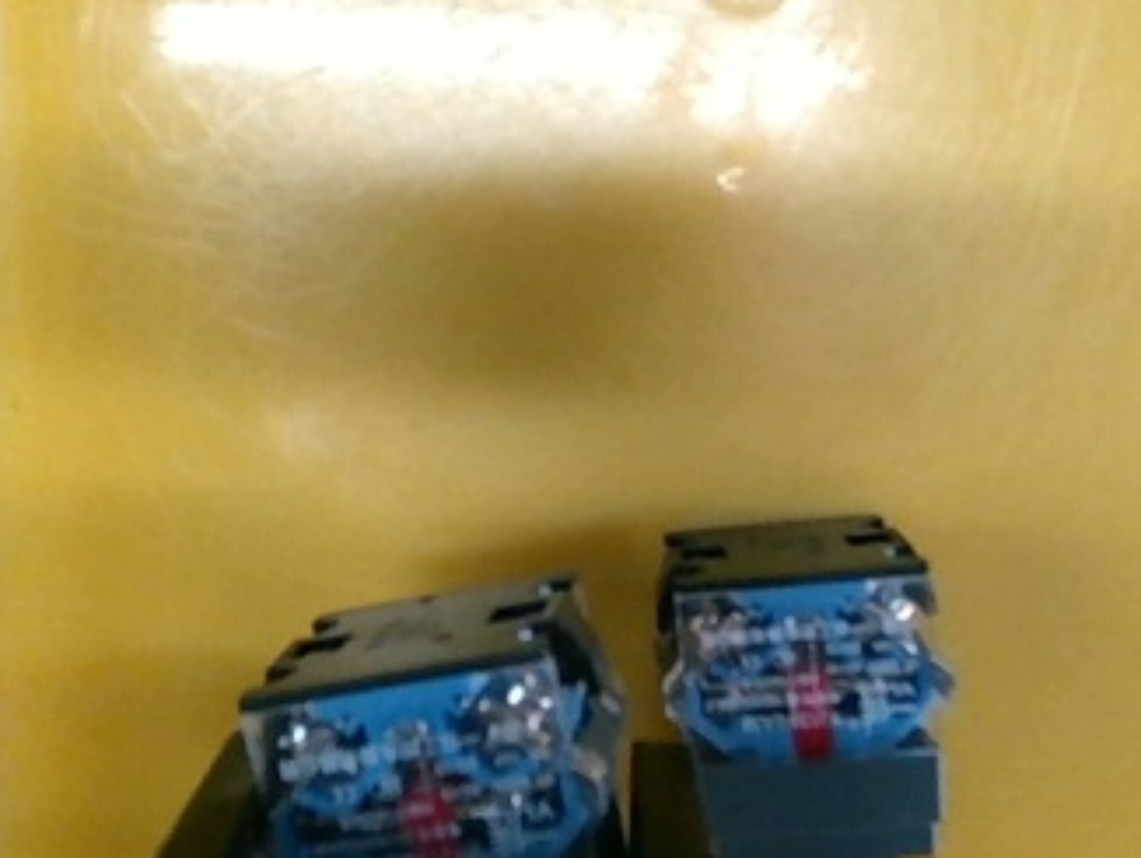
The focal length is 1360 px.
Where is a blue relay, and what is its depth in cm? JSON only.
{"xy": [432, 740], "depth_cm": 13.7}
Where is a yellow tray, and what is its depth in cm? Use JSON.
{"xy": [442, 33], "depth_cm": 18.9}
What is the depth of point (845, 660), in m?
0.173
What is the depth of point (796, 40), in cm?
18.9
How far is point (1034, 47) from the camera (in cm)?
18.9
